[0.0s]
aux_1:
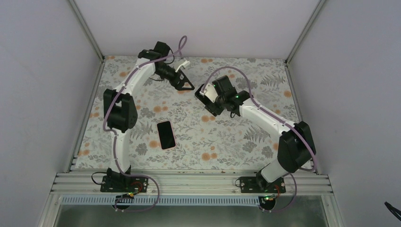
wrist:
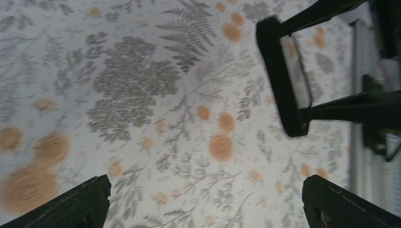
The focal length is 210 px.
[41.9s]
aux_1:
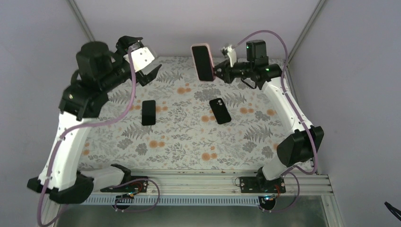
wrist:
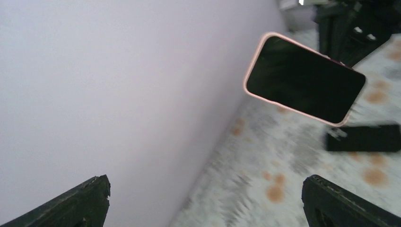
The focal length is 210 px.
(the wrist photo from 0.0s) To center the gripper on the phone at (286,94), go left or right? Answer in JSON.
{"answer": "right"}
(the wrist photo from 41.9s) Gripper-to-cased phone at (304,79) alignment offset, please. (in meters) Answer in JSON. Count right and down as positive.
{"right_m": 0.12, "down_m": 0.00}
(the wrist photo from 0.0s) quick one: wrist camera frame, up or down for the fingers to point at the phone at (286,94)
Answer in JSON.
{"answer": "up"}
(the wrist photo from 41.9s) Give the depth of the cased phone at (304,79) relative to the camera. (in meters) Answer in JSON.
{"answer_m": 0.25}
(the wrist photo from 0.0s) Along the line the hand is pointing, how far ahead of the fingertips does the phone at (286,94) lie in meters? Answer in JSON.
{"answer_m": 0.04}
